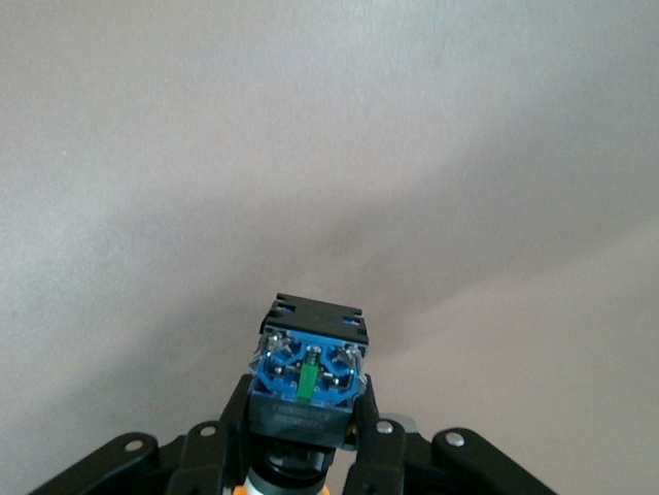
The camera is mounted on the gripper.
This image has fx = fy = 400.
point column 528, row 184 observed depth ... 0.212 meters
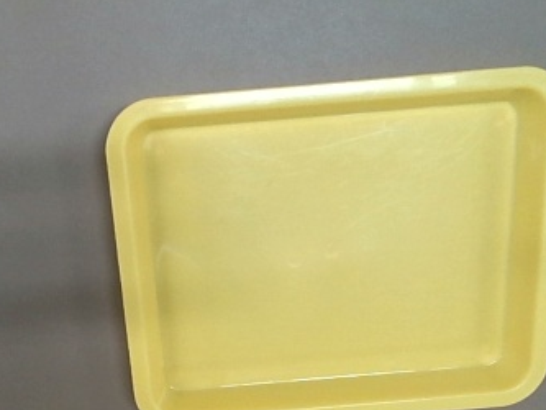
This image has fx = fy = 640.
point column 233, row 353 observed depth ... 0.519 meters
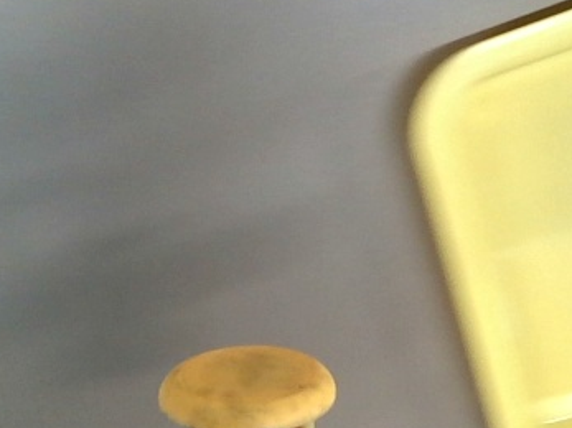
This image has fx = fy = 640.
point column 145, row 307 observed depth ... 0.336 meters
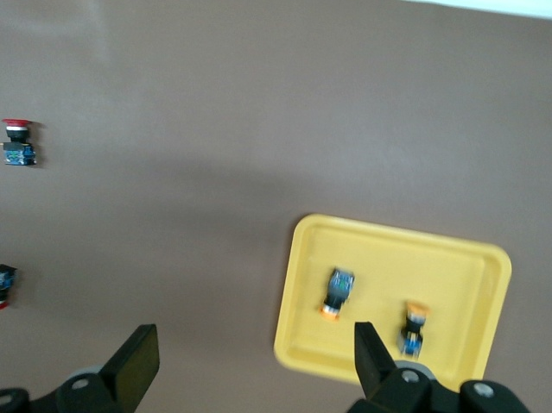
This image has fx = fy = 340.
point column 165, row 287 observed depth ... 0.595 meters
